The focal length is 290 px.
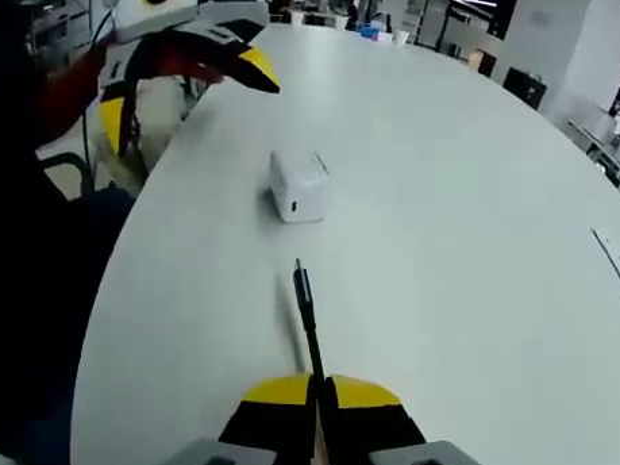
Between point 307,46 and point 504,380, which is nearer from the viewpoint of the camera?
point 504,380

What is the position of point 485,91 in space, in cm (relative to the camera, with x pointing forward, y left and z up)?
(78.0, -61.0, 51.3)

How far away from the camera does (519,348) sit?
0.144 metres

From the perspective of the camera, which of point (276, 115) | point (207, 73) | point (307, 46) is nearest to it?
point (207, 73)

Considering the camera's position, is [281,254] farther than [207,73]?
No

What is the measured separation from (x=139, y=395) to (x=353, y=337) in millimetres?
118

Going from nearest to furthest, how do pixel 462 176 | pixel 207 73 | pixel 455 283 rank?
pixel 455 283
pixel 207 73
pixel 462 176

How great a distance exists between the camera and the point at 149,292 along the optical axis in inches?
5.80

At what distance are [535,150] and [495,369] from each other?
545 millimetres

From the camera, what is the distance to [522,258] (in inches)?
8.09

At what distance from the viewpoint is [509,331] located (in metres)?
0.153

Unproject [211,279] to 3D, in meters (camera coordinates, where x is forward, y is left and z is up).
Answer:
(0.160, 0.058, -0.027)

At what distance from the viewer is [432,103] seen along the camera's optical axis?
478mm

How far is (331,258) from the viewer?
0.181 metres

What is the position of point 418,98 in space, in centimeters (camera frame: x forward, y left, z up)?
(48.3, -20.6, 26.5)

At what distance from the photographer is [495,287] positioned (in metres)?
0.180

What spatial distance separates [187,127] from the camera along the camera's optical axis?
0.949 feet

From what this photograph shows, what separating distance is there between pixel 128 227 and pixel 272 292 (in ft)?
0.392

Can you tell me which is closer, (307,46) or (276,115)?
(276,115)

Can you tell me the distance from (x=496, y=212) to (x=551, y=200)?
0.557 feet

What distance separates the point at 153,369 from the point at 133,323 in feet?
0.101

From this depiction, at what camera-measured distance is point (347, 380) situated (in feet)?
0.328

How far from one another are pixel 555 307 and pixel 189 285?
0.283 m
